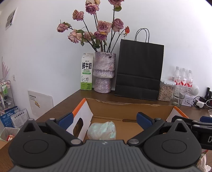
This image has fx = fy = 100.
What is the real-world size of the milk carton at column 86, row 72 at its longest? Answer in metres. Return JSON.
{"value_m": 0.234}
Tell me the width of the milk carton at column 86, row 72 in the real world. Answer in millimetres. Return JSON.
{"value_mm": 71}
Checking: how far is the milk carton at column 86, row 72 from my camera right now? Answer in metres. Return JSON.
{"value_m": 0.600}
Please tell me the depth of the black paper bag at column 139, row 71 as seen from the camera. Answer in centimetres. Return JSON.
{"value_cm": 52.1}
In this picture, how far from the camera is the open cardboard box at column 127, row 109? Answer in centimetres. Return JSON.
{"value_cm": 32.1}
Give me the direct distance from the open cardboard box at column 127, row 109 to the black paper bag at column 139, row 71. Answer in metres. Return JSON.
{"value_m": 0.284}
